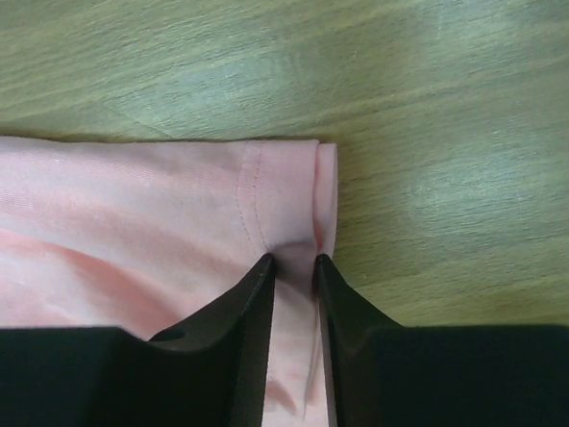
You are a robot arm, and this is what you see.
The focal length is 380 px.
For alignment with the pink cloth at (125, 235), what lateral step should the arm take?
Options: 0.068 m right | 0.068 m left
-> 0.068 m left
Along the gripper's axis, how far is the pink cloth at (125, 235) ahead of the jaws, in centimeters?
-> 1.0 cm.
